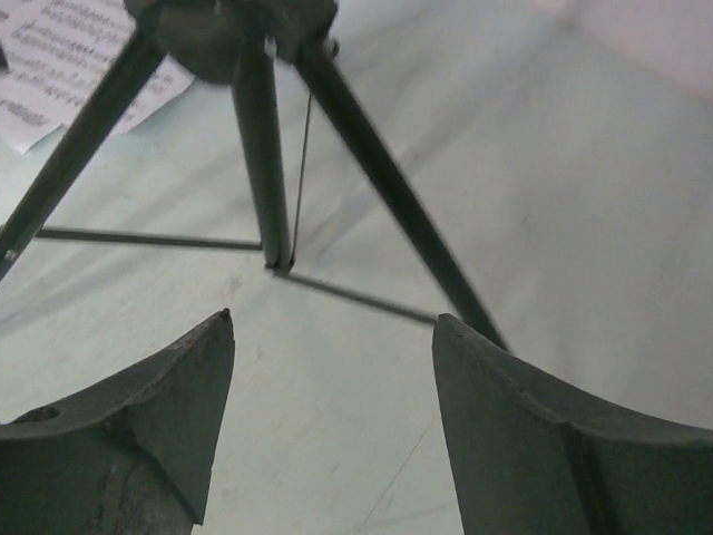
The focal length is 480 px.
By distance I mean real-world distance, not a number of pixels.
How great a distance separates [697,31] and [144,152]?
1.630ft

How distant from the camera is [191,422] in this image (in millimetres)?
103

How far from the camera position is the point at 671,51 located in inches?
18.08

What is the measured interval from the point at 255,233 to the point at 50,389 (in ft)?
0.57

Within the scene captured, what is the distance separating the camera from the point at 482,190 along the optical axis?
401 mm

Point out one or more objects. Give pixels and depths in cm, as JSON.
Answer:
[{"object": "legs", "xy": [262, 167], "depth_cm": 23.0}]

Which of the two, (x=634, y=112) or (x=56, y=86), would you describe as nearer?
(x=56, y=86)

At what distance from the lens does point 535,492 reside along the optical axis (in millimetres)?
75

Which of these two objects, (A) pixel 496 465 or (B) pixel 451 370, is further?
(B) pixel 451 370

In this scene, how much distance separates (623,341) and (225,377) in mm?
312

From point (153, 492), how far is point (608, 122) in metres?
0.48

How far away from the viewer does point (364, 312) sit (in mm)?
345

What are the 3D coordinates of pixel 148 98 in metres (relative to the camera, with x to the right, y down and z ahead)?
(-0.185, -0.150, 0.417)

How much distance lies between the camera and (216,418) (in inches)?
4.95

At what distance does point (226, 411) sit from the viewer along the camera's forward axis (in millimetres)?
308

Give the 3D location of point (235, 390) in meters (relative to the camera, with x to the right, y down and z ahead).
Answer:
(-0.080, 0.081, 0.314)

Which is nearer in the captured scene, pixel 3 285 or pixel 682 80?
pixel 3 285

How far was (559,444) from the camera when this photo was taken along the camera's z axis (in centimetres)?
6.7
